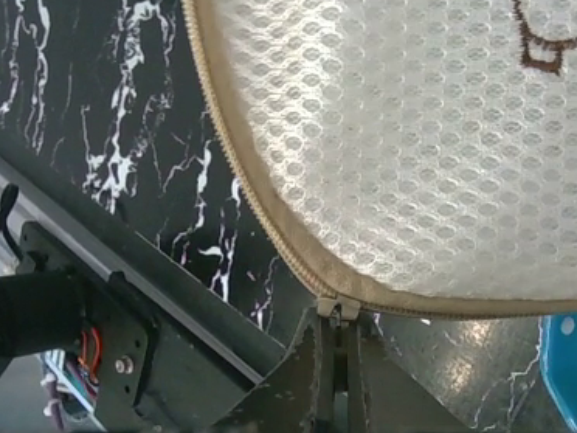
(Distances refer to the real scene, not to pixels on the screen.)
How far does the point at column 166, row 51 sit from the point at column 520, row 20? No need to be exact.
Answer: roughly 348 mm
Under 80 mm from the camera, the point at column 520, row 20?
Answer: no
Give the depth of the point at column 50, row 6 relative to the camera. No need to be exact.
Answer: roughly 533 mm
